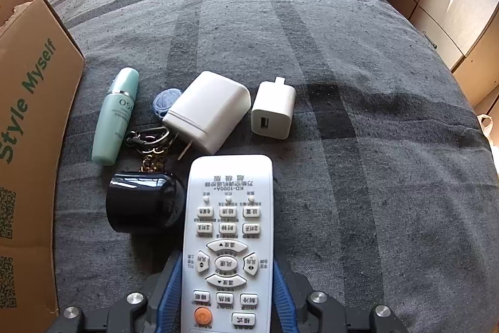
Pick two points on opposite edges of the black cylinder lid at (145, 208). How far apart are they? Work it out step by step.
Physical span: about 3.3 cm
Edges: (145, 172), (145, 233)
Apparent span = 233 - 172 = 61 px
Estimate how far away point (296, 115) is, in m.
0.148
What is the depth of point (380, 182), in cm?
12.7
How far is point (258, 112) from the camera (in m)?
0.132
